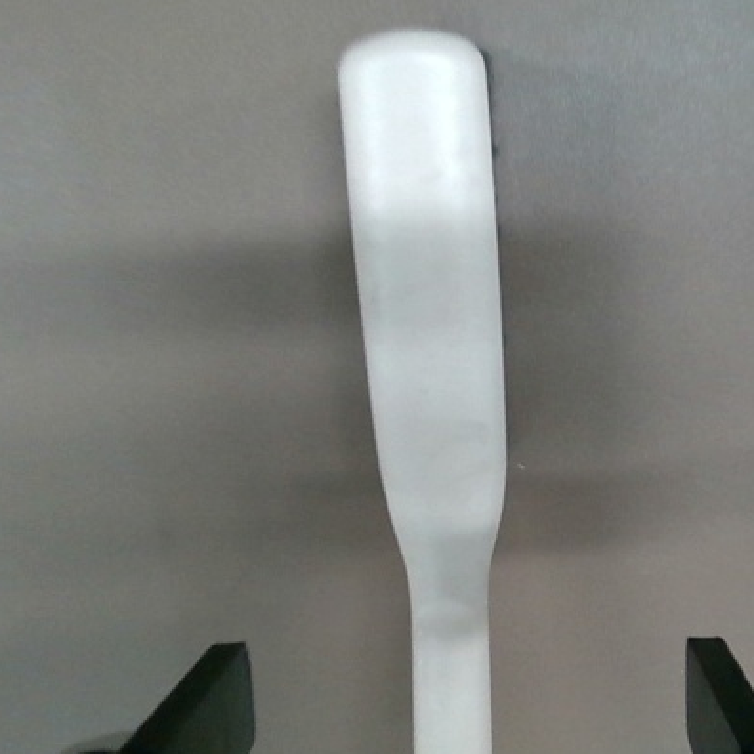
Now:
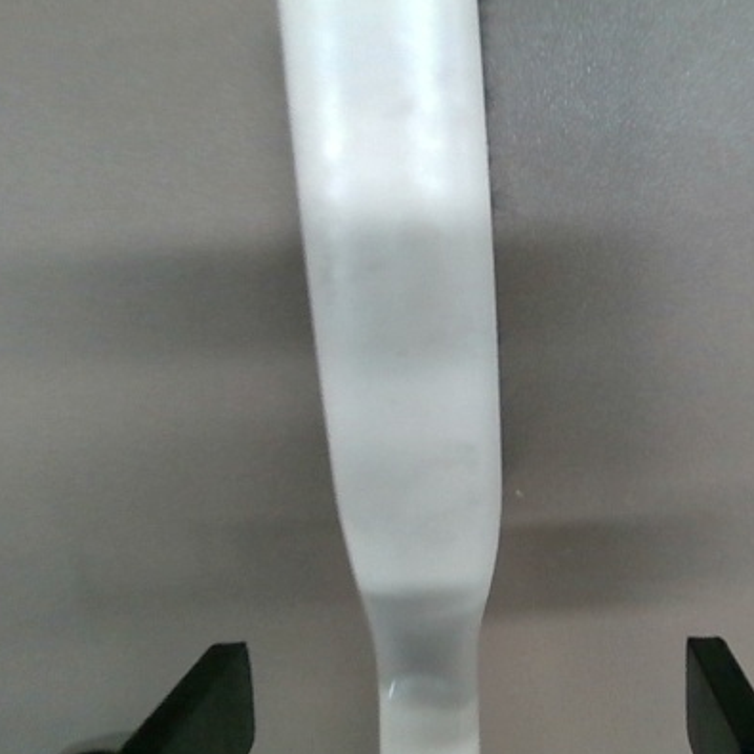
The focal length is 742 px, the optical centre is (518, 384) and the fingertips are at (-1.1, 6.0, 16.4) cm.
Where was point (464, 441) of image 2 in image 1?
[478, 416]
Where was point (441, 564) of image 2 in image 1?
[461, 512]
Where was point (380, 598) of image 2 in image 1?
[414, 537]
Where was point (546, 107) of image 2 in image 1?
[542, 156]
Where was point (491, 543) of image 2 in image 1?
[498, 501]
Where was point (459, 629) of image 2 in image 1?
[473, 574]
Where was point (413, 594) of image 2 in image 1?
[436, 541]
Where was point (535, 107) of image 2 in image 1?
[532, 156]
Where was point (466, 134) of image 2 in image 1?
[479, 190]
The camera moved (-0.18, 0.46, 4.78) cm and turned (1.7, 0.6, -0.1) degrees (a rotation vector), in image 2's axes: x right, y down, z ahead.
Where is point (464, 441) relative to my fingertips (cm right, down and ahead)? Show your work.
Same point in image 1: (478, 416)
Lens distortion: small
With the camera's turn undone = (478, 416) rotated by (-1.7, -0.6, 0.1) degrees = (470, 438)
Parallax in x = 470 - 464 = 6 px, too small to triangulate
Depth by eye: about 15.9 cm
Right of the camera = (x - centre x) * depth / focal length = (464 - 518) * 15.9 / 742 = -1.2 cm
Down from the camera = (y - centre y) * depth / focal length = (441 - 384) * 15.9 / 742 = 1.2 cm
From the fingertips = (right, down, depth) - fingertips = (-1.2, 1.2, 15.9) - (-1.1, 6.0, 16.4) = (-0.1, -4.8, -0.5) cm
Between the fingers? no
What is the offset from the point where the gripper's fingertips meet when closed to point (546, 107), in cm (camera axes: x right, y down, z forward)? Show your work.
Same point in image 1: (542, 156)
Lens distortion: small
With the camera's turn undone = (542, 156) rotated by (-1.7, -0.6, 0.1) degrees = (534, 180)
Parallax in y = 180 - 107 = 73 px
Pixels from centre = 180 - 384 = -204 px
Depth = (focal length * move down - pixels from centre * move ahead) / parallax = (742 * 0.46 - (-204) * 4.78) / 73 = (341.32 - (-975.12)) / 73 = 1316.44 / 73 = 18.0 cm
Right of the camera = (x - centre x) * depth / focal length = (546 - 518) * 18.0 / 742 = 0.7 cm
Down from the camera = (y - centre y) * depth / focal length = (107 - 384) * 18.0 / 742 = -6.7 cm
From the fingertips = (right, down, depth) - fingertips = (0.7, -6.7, 18.0) - (-1.1, 6.0, 16.4) = (1.8, -12.7, 1.6) cm
Between the fingers? no
